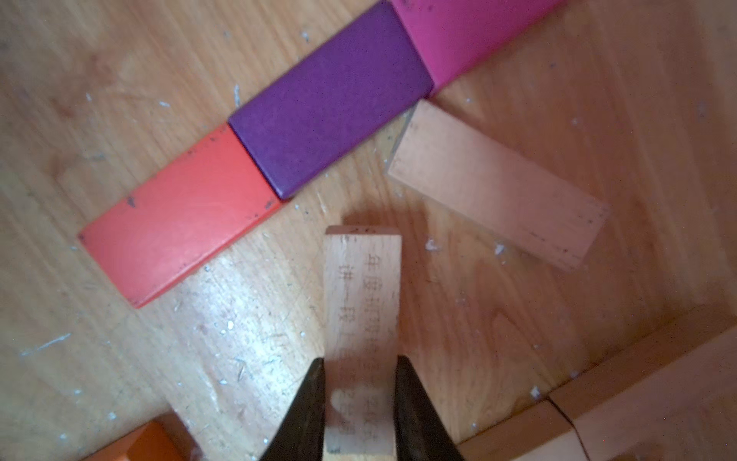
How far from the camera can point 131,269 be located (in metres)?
0.09

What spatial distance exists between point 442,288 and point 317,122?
0.07 metres

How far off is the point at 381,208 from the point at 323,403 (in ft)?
0.21

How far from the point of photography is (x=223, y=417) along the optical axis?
0.361 feet

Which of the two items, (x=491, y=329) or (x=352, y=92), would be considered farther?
(x=491, y=329)

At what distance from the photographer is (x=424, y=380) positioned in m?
0.11

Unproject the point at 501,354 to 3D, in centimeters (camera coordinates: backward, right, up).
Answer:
(-10.9, 6.0, -5.1)

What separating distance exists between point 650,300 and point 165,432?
0.21m

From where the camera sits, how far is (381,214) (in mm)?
99

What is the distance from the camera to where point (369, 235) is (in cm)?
8.0

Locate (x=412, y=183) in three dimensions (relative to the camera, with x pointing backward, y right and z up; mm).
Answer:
(-85, 17, 13)

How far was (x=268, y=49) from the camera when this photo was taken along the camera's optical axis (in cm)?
9.0

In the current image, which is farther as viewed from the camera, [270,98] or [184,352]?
[184,352]

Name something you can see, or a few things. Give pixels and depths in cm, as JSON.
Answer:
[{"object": "purple block", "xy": [331, 100], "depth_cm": 8.0}, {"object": "red block", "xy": [179, 215], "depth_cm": 8.4}, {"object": "plain lettered block", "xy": [363, 287], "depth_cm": 8.1}, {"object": "magenta block", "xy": [470, 32], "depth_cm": 7.9}]

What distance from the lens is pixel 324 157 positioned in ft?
0.27

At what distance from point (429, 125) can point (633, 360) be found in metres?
0.12

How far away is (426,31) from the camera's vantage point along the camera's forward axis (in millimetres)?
79
